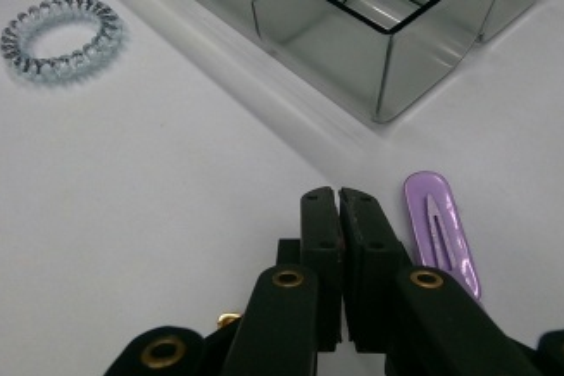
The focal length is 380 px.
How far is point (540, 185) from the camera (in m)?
0.12
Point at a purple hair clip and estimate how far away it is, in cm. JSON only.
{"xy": [444, 228], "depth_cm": 11.1}
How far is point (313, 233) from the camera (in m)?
0.08
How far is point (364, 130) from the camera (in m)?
0.14
